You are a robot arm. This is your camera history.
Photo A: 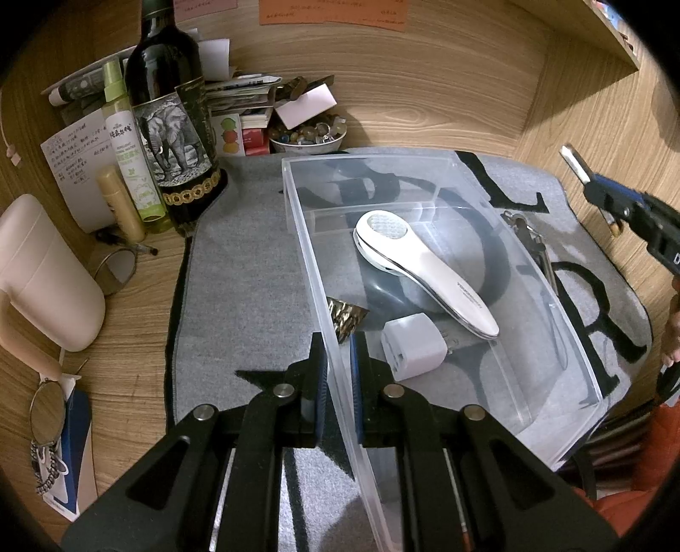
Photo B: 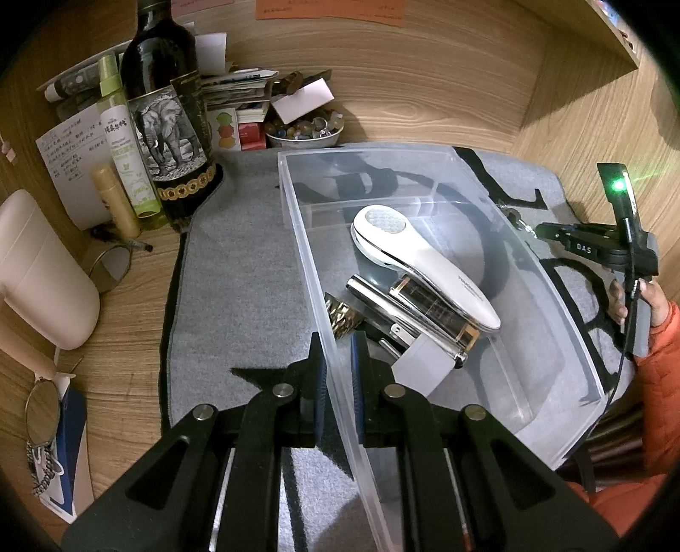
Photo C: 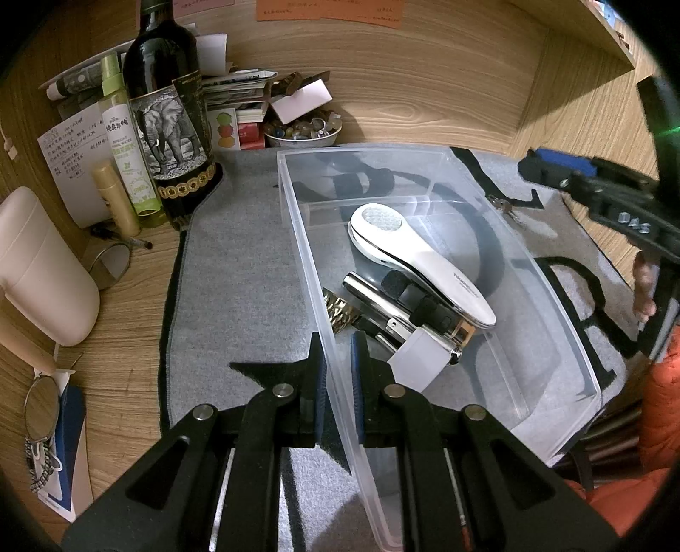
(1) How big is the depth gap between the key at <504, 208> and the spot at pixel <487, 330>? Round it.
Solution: About 4 inches
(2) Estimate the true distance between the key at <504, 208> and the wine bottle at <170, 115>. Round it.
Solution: About 16 inches
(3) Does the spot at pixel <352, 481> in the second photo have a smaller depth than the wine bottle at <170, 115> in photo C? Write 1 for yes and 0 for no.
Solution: 1
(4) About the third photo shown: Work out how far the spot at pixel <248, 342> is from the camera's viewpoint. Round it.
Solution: About 7 inches
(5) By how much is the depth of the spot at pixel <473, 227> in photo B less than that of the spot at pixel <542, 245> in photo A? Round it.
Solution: 2 inches
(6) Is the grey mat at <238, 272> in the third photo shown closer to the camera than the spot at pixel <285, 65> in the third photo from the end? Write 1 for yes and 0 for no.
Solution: 1
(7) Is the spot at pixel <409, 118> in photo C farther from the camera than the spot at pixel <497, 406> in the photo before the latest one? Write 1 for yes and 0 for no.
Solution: 1
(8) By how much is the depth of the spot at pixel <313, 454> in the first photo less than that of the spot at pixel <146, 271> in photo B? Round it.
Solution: 3 inches
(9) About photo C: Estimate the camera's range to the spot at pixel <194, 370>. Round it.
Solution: About 6 inches
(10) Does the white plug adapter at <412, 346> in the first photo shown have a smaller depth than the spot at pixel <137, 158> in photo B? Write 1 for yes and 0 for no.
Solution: 1
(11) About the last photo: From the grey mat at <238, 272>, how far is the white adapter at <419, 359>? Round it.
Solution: About 6 inches
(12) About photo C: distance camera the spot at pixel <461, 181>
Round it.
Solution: About 8 inches
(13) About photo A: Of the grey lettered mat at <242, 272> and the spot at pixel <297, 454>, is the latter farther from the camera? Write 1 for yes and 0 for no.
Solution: 0
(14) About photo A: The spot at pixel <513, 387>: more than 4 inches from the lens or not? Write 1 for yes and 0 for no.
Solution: 1
